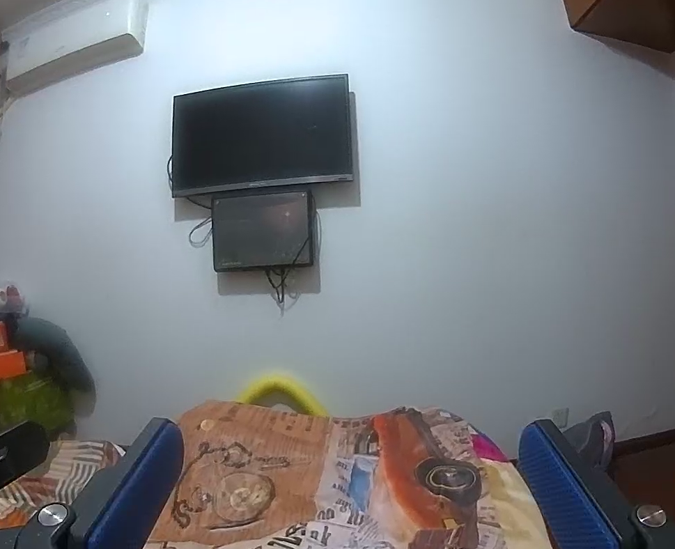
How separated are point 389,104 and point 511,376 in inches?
47.11

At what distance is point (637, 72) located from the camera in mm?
1527

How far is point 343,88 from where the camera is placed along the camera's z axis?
1.541 metres

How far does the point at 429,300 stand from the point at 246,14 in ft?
4.770

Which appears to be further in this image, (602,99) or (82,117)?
(82,117)

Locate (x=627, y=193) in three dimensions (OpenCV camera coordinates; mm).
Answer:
(1267, -383, 1557)

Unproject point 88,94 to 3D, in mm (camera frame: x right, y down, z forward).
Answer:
(-1179, -877, 1670)

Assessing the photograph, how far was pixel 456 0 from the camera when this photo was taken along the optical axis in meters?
1.569

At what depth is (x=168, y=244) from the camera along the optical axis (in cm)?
166.6

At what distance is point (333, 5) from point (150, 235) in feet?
4.080

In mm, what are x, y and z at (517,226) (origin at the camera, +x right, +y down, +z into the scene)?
(710, -197, 1593)

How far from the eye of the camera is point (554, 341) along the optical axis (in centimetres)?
160.5

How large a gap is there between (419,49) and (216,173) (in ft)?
3.154

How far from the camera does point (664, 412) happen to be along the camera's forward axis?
5.222 feet

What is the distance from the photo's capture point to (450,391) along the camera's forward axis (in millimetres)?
1637

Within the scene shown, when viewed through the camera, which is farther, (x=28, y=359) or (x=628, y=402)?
(x=628, y=402)

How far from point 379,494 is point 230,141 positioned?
1334 millimetres

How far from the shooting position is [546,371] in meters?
1.613

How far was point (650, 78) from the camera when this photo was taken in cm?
152.3

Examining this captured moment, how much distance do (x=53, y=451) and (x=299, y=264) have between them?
109.9 centimetres
